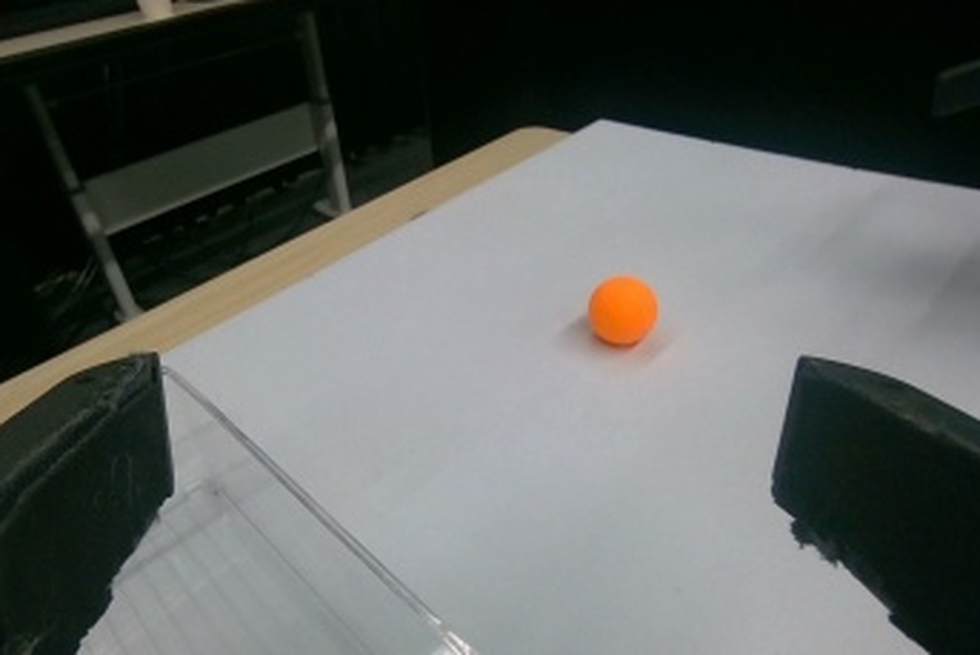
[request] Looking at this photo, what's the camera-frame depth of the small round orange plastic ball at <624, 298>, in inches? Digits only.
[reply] 14
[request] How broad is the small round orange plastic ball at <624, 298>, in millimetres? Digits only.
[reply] 37
